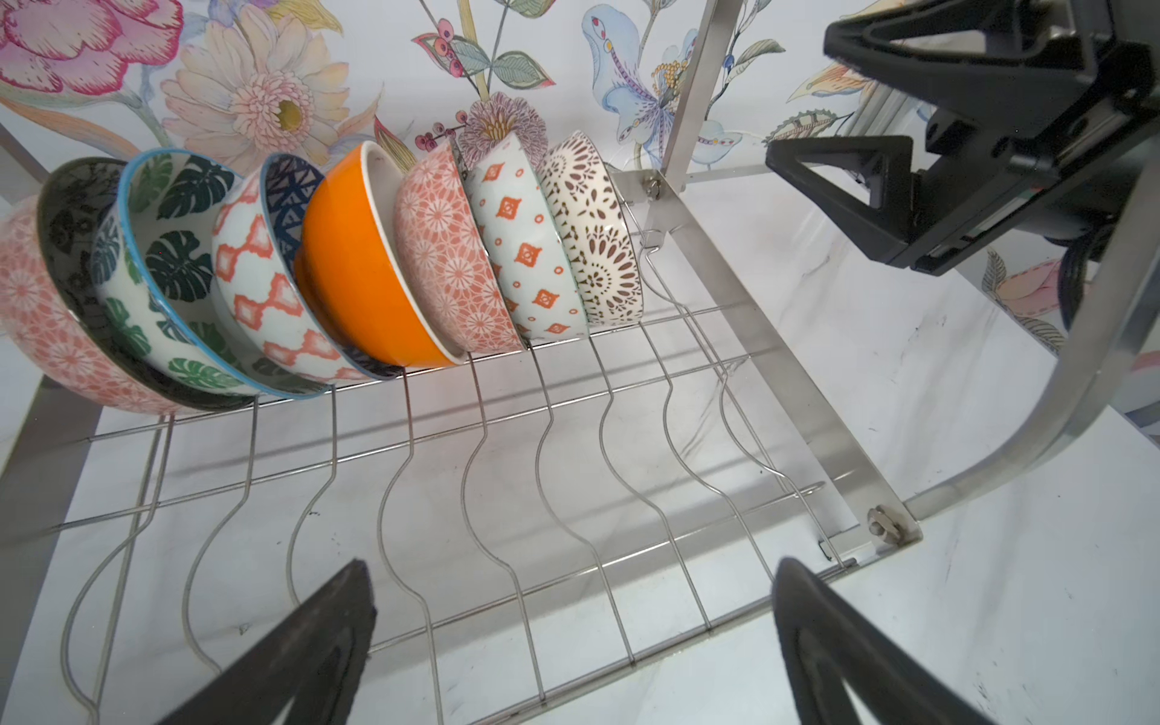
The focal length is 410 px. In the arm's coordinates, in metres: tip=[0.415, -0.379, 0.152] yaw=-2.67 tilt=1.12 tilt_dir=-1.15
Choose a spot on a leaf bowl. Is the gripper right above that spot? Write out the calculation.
Leaf bowl: at (147, 298)
Going straight down, the gripper lands at: (542, 642)
Gap right in the image ≈ -0.158 m
Gap up in the image ≈ 0.093 m
Image right, in the arm's axes = (cos(yaw), sin(yaw)) = (cos(-2.67), sin(-2.67)) = (-0.891, -0.454)
Image up, in the arm's axes = (-sin(yaw), cos(yaw)) = (0.454, -0.891)
Move = gap right · image right + gap up · image up = -0.158 · (-0.891, -0.454) + 0.093 · (0.454, -0.891) = (0.183, -0.011) m
New position = tip + move = (0.415, -0.379) + (0.183, -0.011) = (0.598, -0.390) m
Distance to move = √(0.183² + (-0.011)²) = 0.183 m
Lined up (within 0.02 m)? 0.183 ≥ 0.02, so no
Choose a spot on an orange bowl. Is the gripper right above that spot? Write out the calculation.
Orange bowl: at (360, 288)
Going straight down, the gripper lands at: (542, 642)
Gap right in the image ≈ -0.089 m
Gap up in the image ≈ 0.115 m
Image right, in the arm's axes = (cos(yaw), sin(yaw)) = (cos(-2.67), sin(-2.67)) = (-0.891, -0.454)
Image up, in the arm's axes = (-sin(yaw), cos(yaw)) = (0.454, -0.891)
Move = gap right · image right + gap up · image up = -0.089 · (-0.891, -0.454) + 0.115 · (0.454, -0.891) = (0.132, -0.062) m
New position = tip + move = (0.415, -0.379) + (0.132, -0.062) = (0.547, -0.441) m
Distance to move = √(0.132² + (-0.062)²) = 0.146 m
Lined up (within 0.02 m)? 0.146 ≥ 0.02, so no
